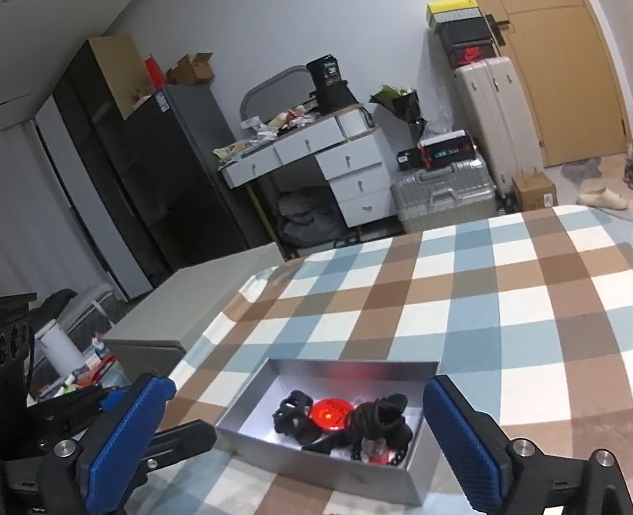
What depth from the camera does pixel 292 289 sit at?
2.008ft

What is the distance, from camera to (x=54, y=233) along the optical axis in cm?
254.1

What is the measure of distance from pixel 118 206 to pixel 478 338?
2.91m

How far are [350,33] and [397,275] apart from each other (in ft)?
6.18

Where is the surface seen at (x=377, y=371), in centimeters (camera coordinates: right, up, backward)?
(5.2, -9.5, -26.4)

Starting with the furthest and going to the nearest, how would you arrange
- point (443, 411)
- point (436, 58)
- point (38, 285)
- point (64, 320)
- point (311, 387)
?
point (38, 285)
point (436, 58)
point (64, 320)
point (311, 387)
point (443, 411)

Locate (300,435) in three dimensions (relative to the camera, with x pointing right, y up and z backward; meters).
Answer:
(-0.013, -0.163, -0.273)

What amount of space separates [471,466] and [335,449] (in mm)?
221

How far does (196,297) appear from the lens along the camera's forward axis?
665 mm

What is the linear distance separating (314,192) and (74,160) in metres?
2.28

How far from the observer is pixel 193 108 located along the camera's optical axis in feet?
6.43

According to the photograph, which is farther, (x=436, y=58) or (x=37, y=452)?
(x=436, y=58)

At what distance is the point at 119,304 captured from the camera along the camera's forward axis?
166.8cm

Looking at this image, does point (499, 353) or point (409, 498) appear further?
point (499, 353)

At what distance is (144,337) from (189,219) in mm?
1752

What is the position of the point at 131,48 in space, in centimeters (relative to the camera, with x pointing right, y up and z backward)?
(-153.1, 184.2, -208.2)

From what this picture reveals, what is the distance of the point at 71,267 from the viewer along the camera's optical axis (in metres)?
2.66

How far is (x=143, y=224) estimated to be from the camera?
2472 mm

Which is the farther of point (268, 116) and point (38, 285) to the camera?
point (38, 285)

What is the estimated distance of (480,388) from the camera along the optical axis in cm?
25.4

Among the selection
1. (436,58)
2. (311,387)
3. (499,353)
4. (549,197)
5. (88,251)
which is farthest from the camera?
(88,251)

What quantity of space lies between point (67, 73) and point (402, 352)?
3227 mm

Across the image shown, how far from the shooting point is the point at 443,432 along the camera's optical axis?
90 mm
